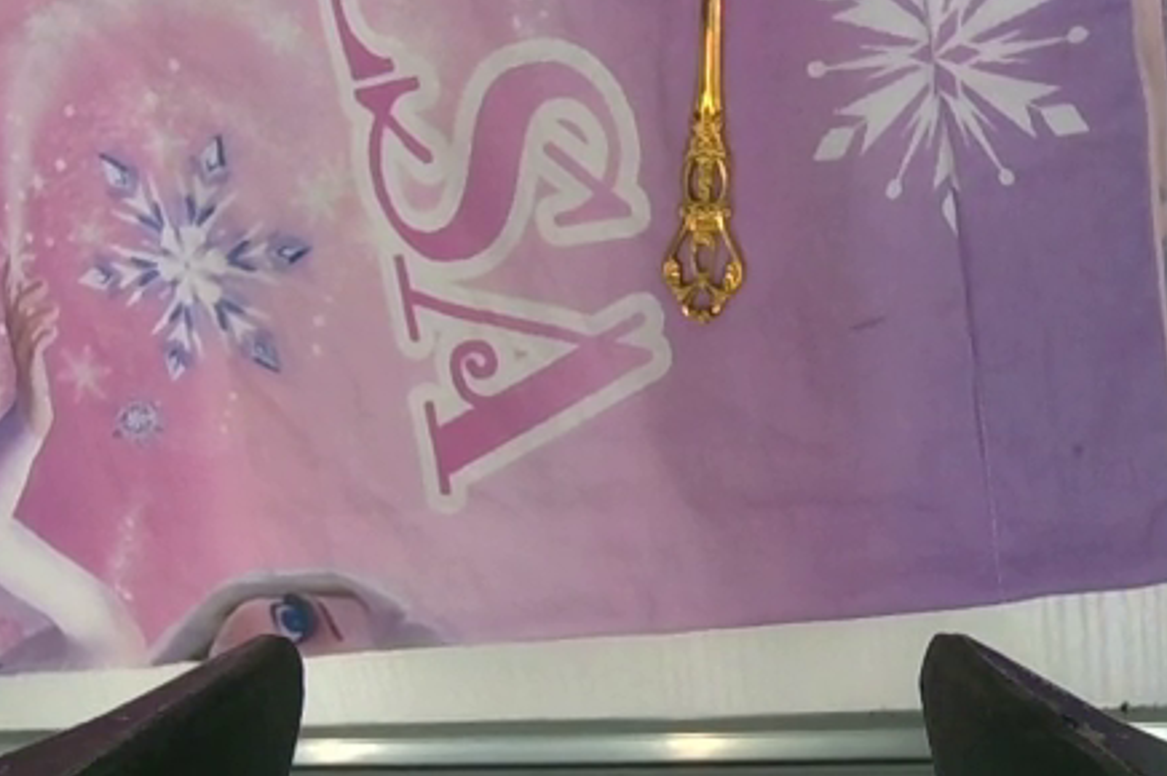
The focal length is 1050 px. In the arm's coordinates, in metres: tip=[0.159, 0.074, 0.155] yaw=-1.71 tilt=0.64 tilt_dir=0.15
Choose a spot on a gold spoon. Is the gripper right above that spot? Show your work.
Gold spoon: at (702, 268)
Going straight down, the gripper lands at: (721, 451)
Offset right in the picture ≈ -0.007 m
Offset up in the picture ≈ 0.048 m
Picture right, in the arm's axes = (cos(yaw), sin(yaw)) = (cos(-1.71), sin(-1.71)) = (-0.139, -0.990)
Picture up, in the arm's axes = (-sin(yaw), cos(yaw)) = (0.990, -0.139)
Move = offset right × picture right + offset up × picture up = -0.007 × (-0.139, -0.990) + 0.048 × (0.990, -0.139) = (0.048, 0.000) m
Target = tip + move = (0.159, 0.074) + (0.048, 0.000) = (0.207, 0.074) m
Distance to move = √(0.048² + 0.000²) = 0.048 m
Lined up (within 0.02 m)? 0.048 ≥ 0.02, so no
